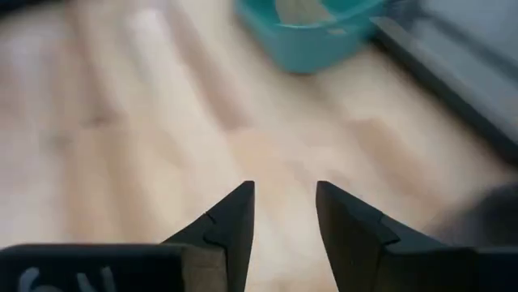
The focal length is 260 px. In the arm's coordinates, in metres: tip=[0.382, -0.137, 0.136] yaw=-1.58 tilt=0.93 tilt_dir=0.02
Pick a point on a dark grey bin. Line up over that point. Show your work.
Dark grey bin: pixel (460, 71)
Where the gripper would land: (282, 254)
Offset right in the picture: about 0.225 m
Offset up in the picture: about 0.205 m
Picture right, in the arm's axes = (cos(yaw), sin(yaw)) = (cos(-1.58), sin(-1.58)) = (-0.009, -1.000)
Picture up, in the arm's axes = (-sin(yaw), cos(yaw)) = (1.000, -0.009)
Move = offset right * picture right + offset up * picture up = 0.225 * (-0.009, -1.000) + 0.205 * (1.000, -0.009) = (0.203, -0.227) m
Target = tip + move = (0.382, -0.137) + (0.203, -0.227) = (0.585, -0.364) m
Distance to move = sqrt(0.203^2 + (-0.227)^2) = 0.305 m
Lined up to begin with (within 0.02 m)? 0.305 >= 0.02, so no
